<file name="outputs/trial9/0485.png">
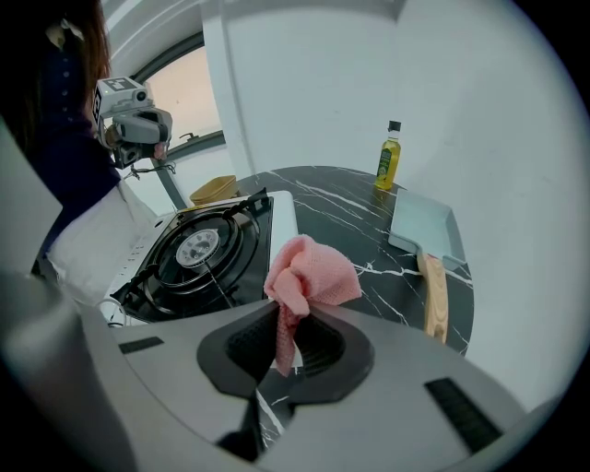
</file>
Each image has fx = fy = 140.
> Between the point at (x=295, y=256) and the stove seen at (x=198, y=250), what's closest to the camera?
point at (x=295, y=256)
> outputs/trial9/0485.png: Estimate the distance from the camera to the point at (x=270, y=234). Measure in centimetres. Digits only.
17.4
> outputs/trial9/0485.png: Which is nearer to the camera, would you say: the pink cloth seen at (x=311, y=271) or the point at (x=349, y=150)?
pink cloth seen at (x=311, y=271)
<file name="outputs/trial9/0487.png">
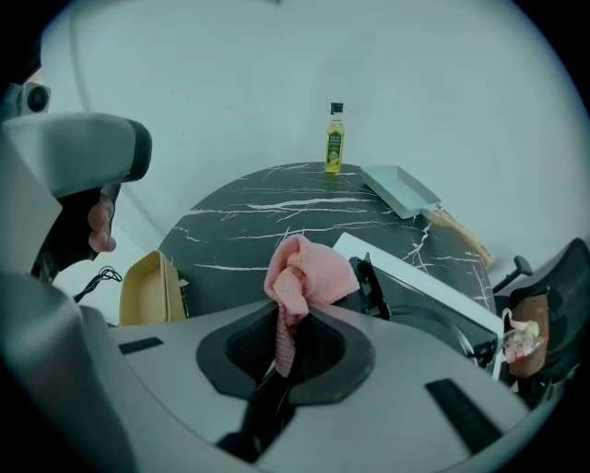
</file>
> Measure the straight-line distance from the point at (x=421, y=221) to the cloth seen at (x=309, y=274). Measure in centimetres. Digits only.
34.0
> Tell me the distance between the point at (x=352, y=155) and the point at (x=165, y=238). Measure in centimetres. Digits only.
84.9
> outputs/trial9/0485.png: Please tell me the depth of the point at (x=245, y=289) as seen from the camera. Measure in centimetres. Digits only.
12.1
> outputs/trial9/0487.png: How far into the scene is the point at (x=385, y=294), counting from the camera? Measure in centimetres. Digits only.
10.6
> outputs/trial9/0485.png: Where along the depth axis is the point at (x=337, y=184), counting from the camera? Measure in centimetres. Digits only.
43.5
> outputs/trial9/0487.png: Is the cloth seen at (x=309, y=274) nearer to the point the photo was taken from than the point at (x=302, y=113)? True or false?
true
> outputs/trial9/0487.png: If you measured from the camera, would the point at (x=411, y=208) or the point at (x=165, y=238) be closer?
point at (x=411, y=208)
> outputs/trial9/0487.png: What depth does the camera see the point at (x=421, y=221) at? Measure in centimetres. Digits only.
26.3
